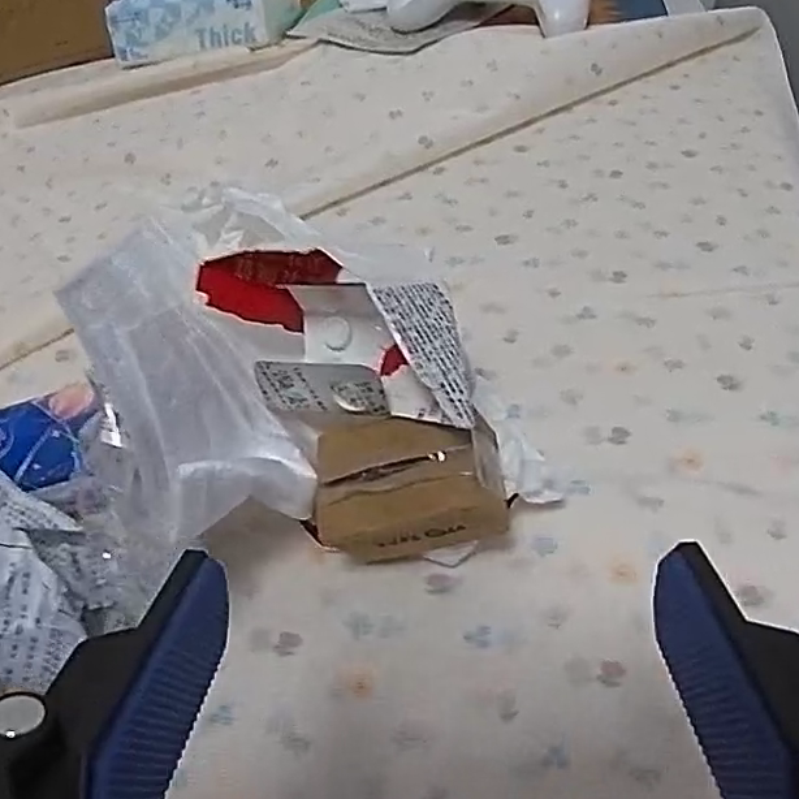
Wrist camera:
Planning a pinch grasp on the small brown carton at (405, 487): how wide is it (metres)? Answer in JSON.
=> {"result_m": 0.050}
